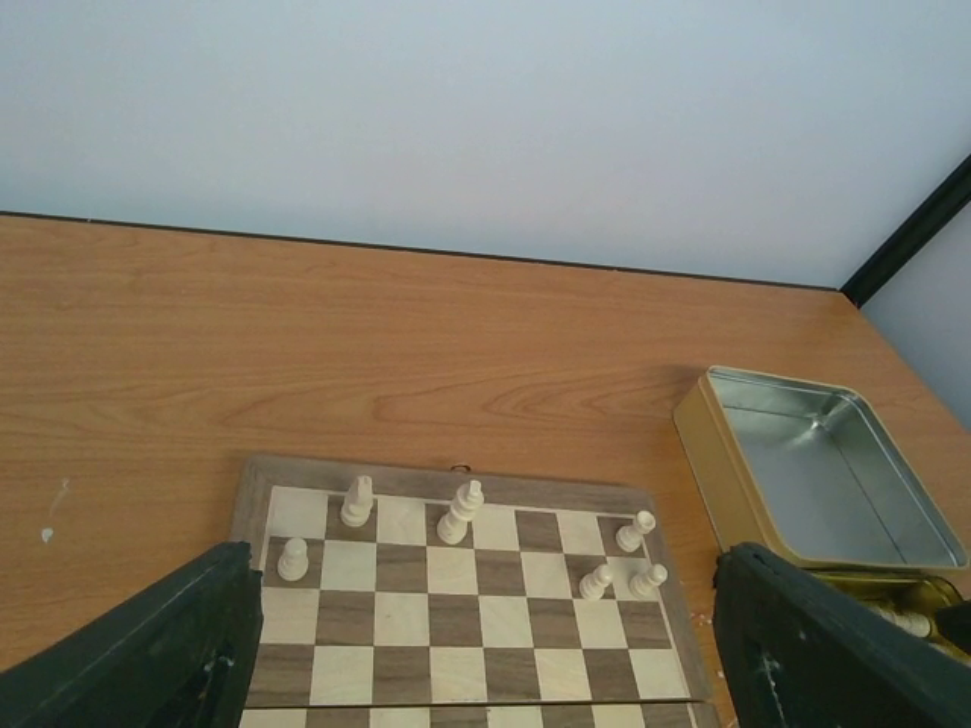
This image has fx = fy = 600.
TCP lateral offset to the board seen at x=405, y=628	1.8 in left.
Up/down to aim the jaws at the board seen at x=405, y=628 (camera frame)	Down.
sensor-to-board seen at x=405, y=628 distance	12.8 in.
